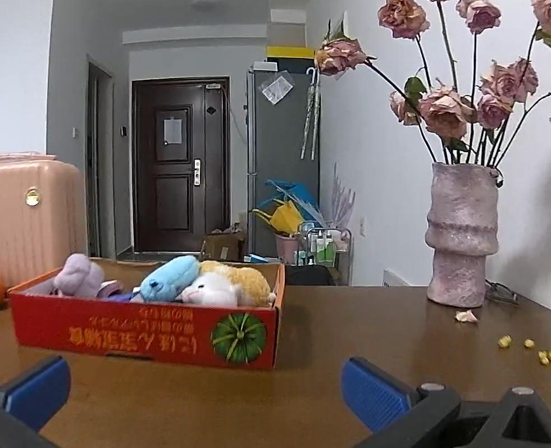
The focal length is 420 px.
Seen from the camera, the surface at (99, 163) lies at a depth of 3.92 m.
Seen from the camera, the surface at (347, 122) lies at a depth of 2.34 m.
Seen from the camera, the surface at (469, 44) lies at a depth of 0.94 m.
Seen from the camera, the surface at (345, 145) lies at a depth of 2.43 m.
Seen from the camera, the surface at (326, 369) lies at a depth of 0.44 m.
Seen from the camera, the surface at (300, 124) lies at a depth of 3.21 m.
